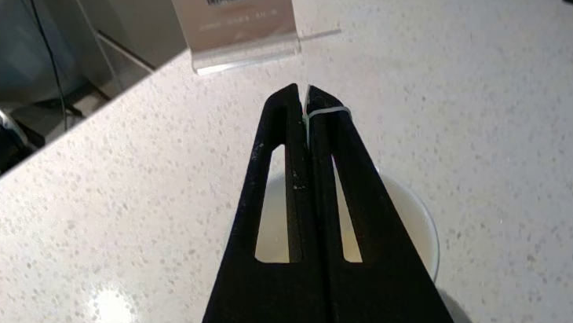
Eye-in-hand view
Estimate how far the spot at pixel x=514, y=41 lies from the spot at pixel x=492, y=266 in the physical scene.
20.4 centimetres.

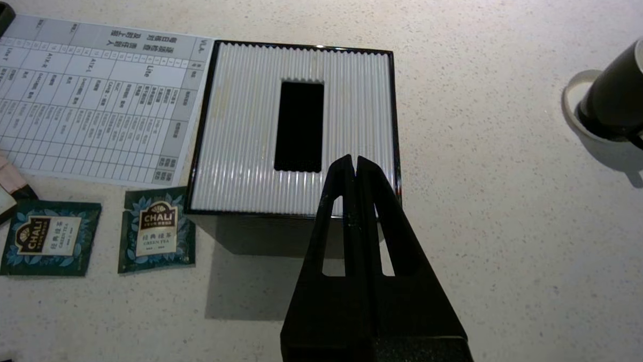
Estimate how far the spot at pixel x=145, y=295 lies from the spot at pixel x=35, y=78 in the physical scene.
30.3 centimetres.

